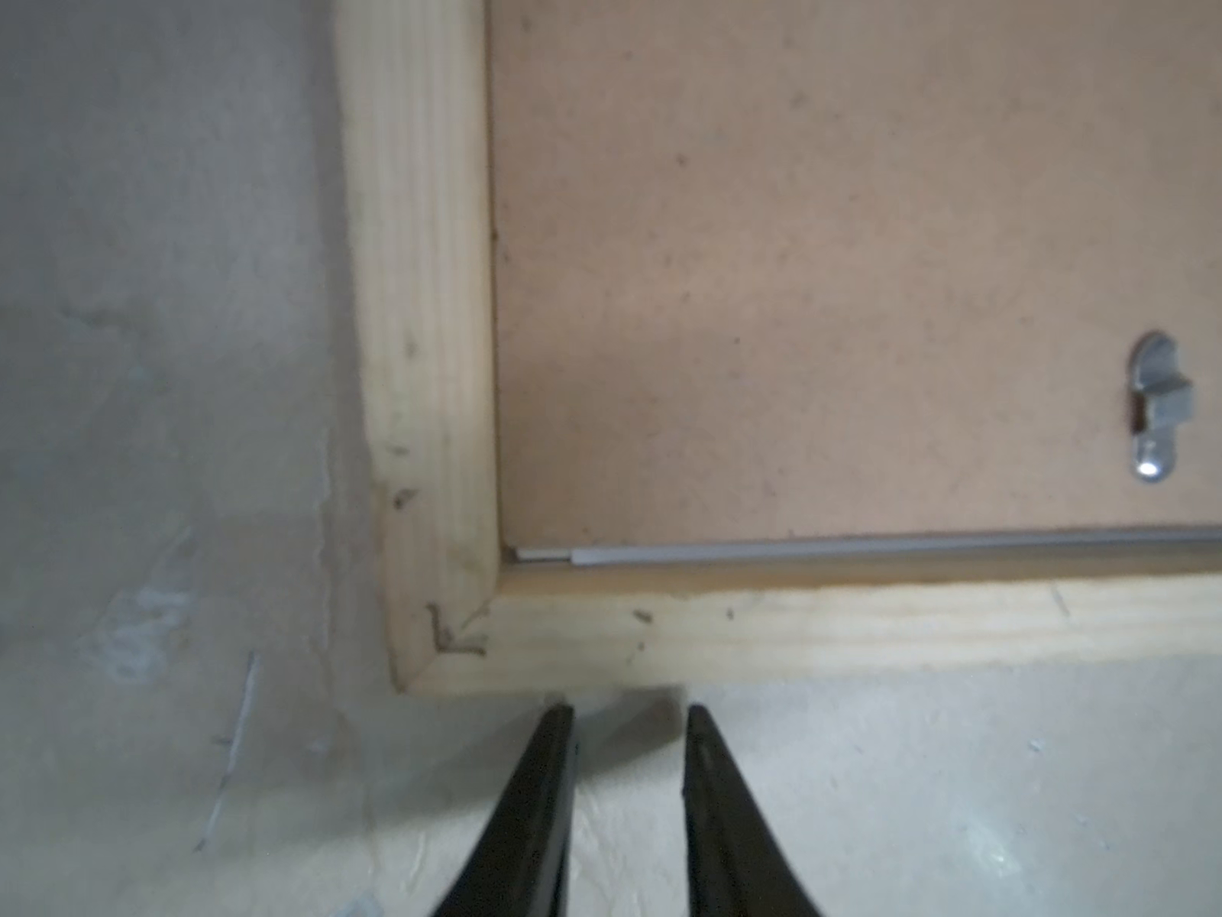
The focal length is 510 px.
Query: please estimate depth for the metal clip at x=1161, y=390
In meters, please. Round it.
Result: 0.09 m
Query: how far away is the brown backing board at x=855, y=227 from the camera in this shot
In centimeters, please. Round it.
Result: 8 cm
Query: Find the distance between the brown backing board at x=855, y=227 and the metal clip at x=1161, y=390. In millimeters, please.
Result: 63 mm
